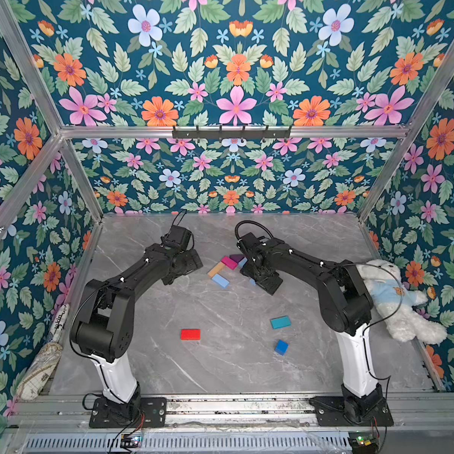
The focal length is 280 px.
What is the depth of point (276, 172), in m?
1.102
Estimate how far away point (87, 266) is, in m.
1.082
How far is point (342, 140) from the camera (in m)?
0.992
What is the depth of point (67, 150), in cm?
98.0
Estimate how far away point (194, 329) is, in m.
0.903
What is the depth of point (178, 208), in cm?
124.0
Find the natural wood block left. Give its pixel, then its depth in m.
(220, 266), 1.046 m
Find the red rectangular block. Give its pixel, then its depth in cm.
(185, 334), 90.3 cm
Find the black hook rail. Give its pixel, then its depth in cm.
(196, 133), 93.1 cm
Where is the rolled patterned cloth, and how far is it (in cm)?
(45, 361), 81.2 cm
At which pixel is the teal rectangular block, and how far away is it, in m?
(282, 322), 0.919 m
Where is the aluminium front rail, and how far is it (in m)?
(27, 410), 0.773 m
